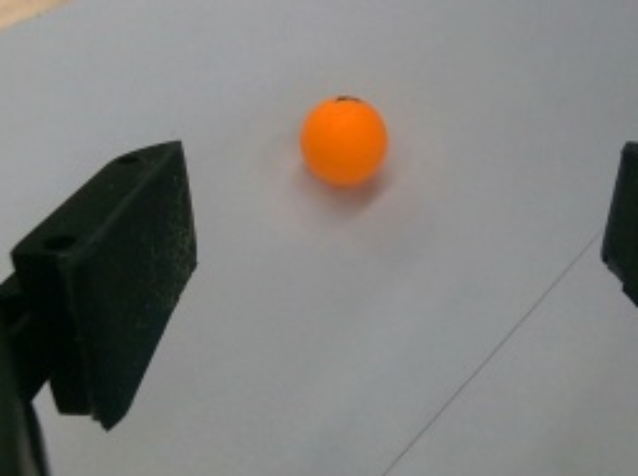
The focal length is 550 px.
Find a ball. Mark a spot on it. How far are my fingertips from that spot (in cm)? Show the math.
Where the fingertips would meet: at (389, 198), depth ≈ 10.8 cm
Ball: at (341, 142), depth ≈ 23.5 cm
Forward = object depth - fingertip depth = 23.5 - 10.8 = 12.7 cm
Right of the fingertips ≈ -1.5 cm
Down from the fingertips ≈ -3.0 cm
Total distance = √(forward² + right² + down²) = √(12.7² + (-1.5)² + (-3.0)²) = 13.1 cm
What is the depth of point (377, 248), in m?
0.247
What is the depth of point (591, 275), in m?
0.252
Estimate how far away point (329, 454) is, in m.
0.200
